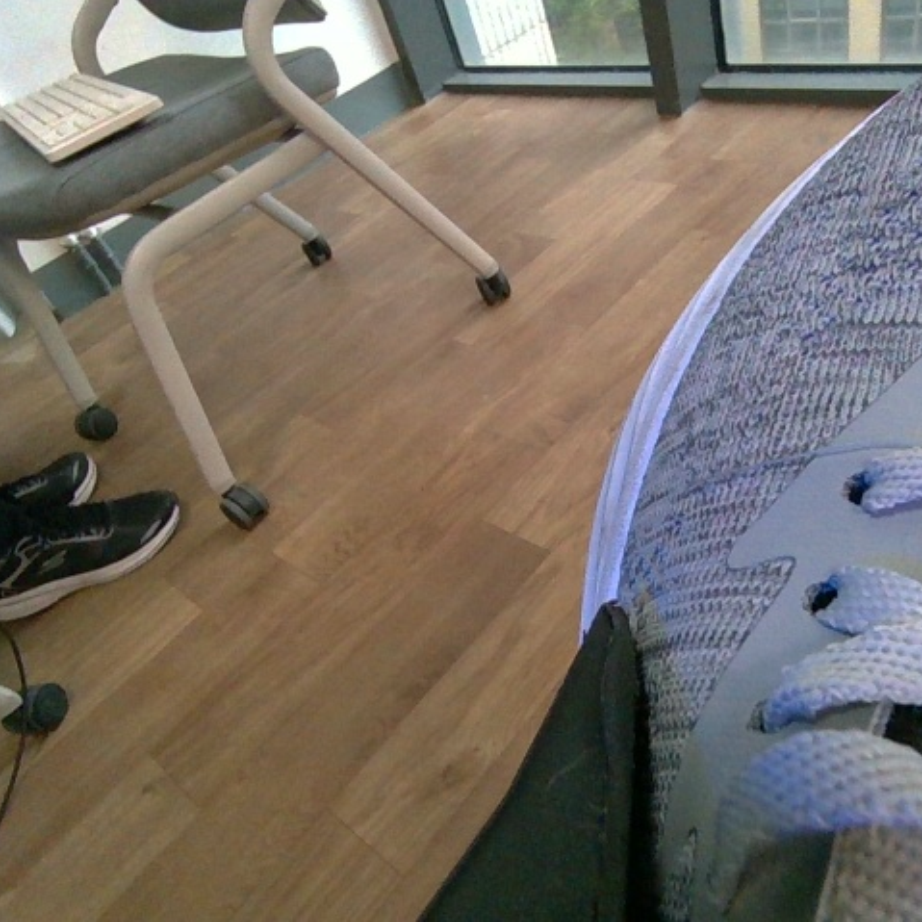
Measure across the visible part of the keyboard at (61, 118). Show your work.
Physical size ≈ 13.1 cm
Edge pixels: (22, 138), (130, 86)
Size in pixels = sqrt((130 - 22)^2 + (138 - 86)^2) = 120 px
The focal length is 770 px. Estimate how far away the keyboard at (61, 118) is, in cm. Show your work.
Depth = focal length * physical size / size in pixels = 770 * 13.1 / 120 = 84.1 cm
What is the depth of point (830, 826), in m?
0.060
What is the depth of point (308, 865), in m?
0.663
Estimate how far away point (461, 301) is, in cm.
133.8
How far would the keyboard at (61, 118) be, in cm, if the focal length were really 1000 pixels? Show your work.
Depth = focal length * physical size / size in pixels = 1000 * 13.1 / 120 = 109.2 cm
